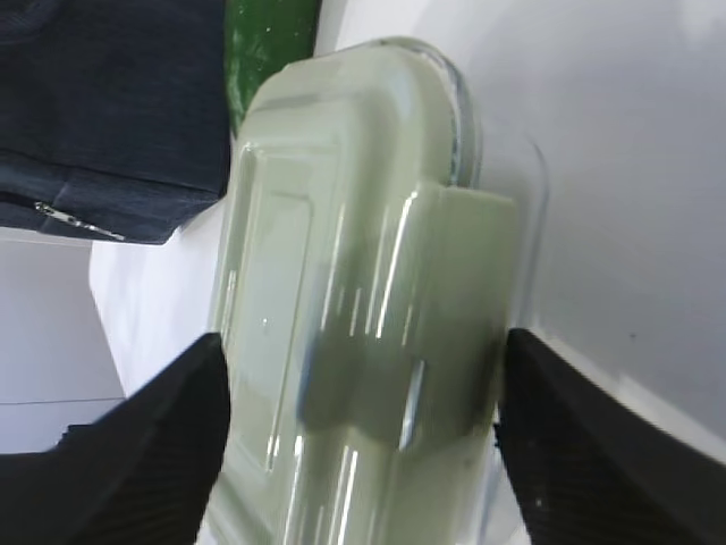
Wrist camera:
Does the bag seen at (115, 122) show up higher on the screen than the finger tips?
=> yes
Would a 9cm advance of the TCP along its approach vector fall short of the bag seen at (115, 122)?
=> yes
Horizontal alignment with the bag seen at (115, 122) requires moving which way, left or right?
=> left
